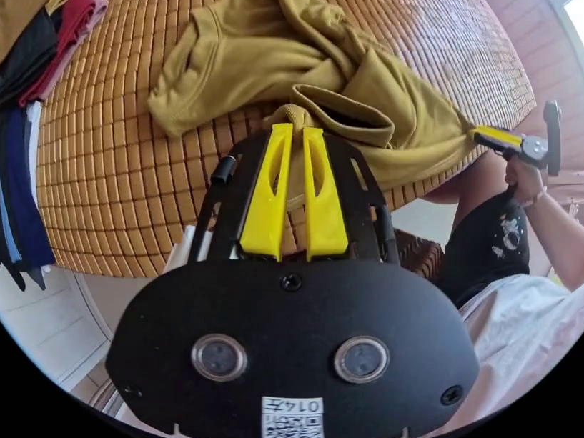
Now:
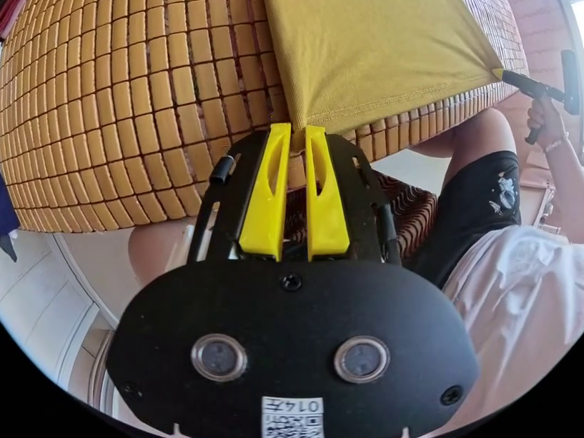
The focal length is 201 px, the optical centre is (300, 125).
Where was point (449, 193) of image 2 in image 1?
[455, 241]
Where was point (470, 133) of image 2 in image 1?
[473, 177]
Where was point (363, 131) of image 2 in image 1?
hidden
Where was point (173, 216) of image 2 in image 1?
hidden
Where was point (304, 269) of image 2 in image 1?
on the gripper
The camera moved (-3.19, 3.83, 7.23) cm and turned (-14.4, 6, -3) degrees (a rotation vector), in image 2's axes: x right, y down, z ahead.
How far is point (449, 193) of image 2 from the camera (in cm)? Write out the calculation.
In image 1: (455, 241)
Lens distortion: too large to triangulate
Depth ≈ 40.1 cm
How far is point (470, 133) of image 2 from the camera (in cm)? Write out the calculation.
In image 1: (473, 177)
Lens distortion: too large to triangulate
Depth ≈ 45.4 cm
